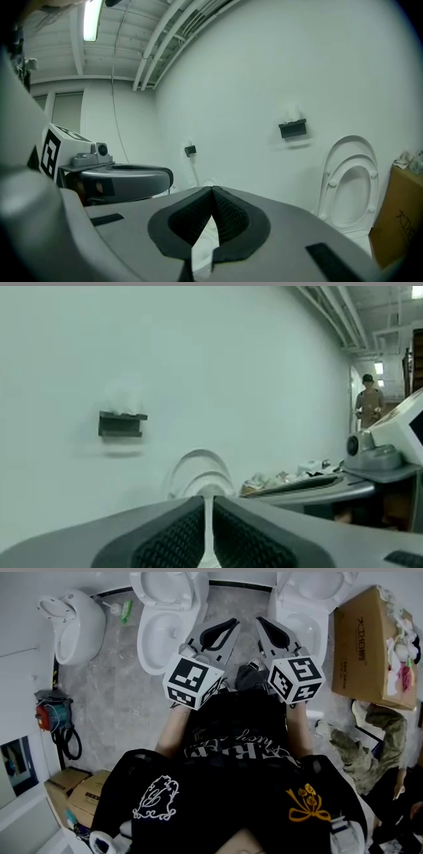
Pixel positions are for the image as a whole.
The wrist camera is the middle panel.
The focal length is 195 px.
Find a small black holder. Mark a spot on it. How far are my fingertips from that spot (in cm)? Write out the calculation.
Where the fingertips would meet: pixel (219, 488), depth ≈ 11.0 cm
Small black holder: pixel (122, 425), depth ≈ 74.9 cm
Forward = object depth − fingertip depth = 74.9 − 11.0 = 63.9 cm
Right of the fingertips ≈ -34.4 cm
Down from the fingertips ≈ 5.2 cm
Straight-line distance = √(forward² + right² + down²) = √(63.9² + (-34.4)² + 5.2²) = 72.8 cm
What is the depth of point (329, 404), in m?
2.539
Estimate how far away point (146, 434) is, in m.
0.858
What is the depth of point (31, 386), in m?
0.564
